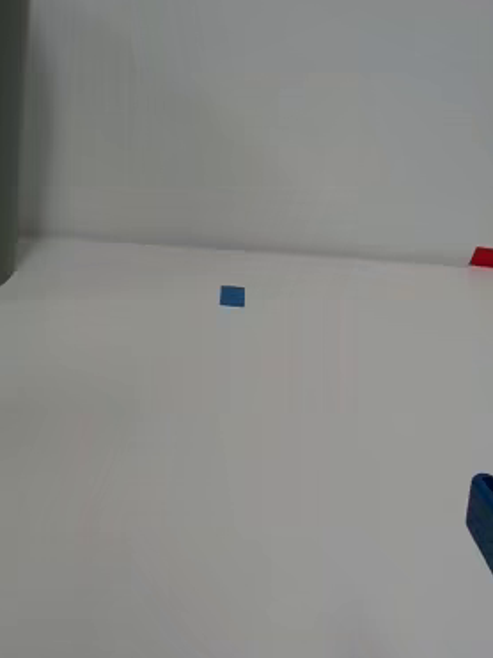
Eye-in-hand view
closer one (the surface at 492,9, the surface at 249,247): surface at 492,9
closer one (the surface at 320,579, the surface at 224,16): surface at 320,579
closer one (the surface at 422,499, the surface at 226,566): surface at 226,566
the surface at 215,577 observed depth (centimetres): 29.0
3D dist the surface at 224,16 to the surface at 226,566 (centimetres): 43.0
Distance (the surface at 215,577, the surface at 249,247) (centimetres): 40.3
